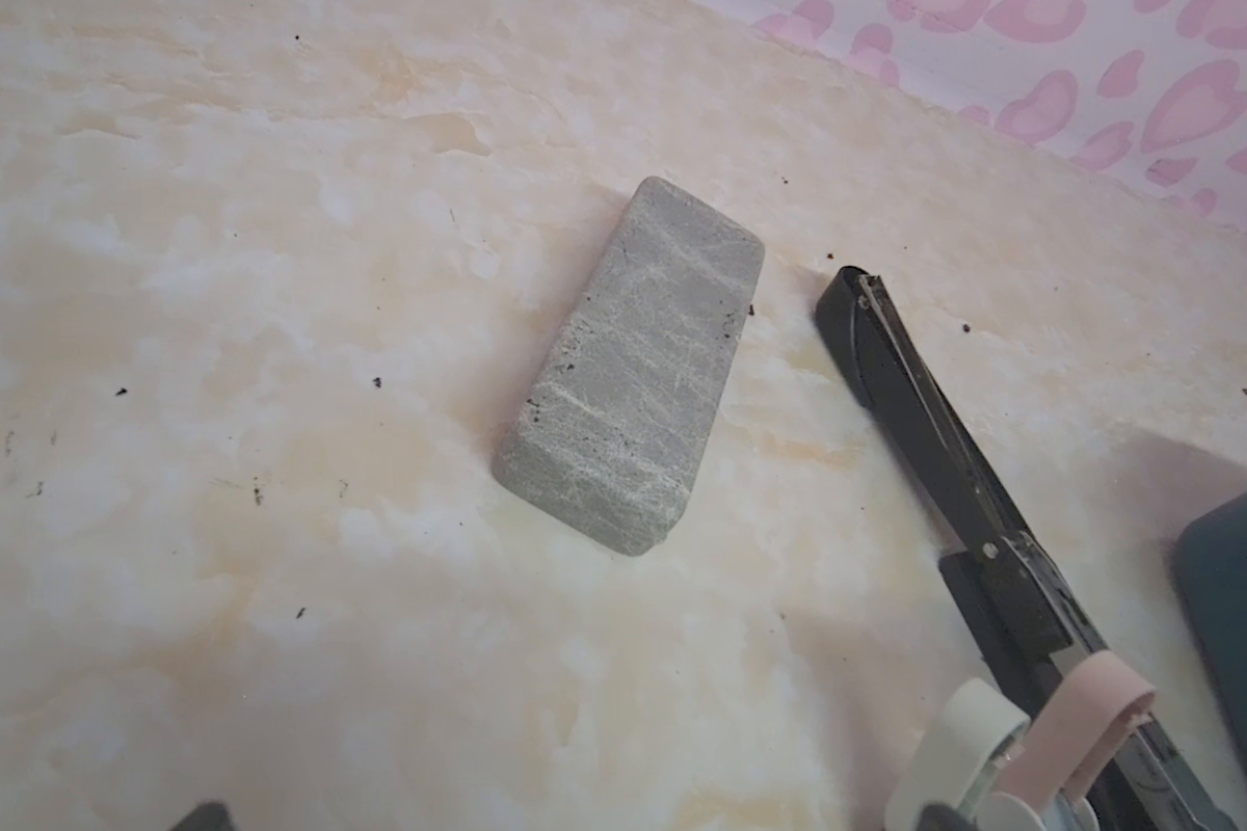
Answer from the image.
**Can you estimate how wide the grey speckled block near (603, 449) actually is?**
0.063 m

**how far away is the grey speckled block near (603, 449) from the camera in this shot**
0.235 m

